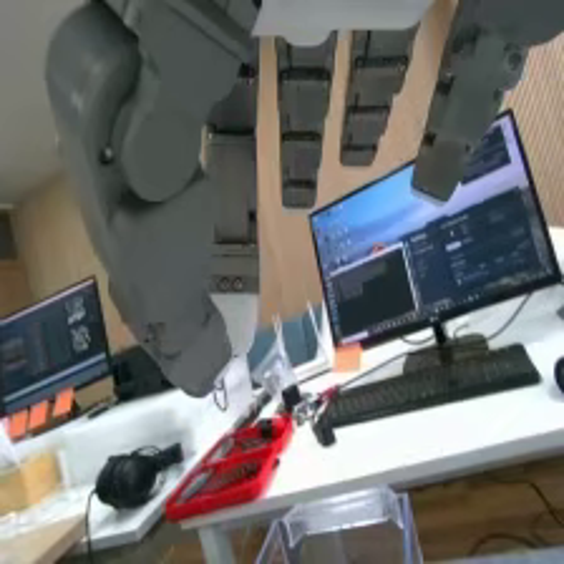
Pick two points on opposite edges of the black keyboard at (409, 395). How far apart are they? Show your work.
True span ≈ 42.2 cm
Opposite edges: (316, 423), (531, 360)
Span in the image = √((531 − 316)² + (423 − 360)²) = 224 px
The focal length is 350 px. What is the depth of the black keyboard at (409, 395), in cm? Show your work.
Depth = focal length × true span ÷ span in the image = 350 × 42.2 ÷ 224 = 65.9 cm
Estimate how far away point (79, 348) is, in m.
1.41
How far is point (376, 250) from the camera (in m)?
0.94
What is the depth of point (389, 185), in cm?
92.8
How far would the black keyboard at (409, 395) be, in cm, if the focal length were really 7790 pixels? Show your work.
Depth = focal length × true span ÷ span in the image = 7790 × 42.2 ÷ 224 = 1467.6 cm
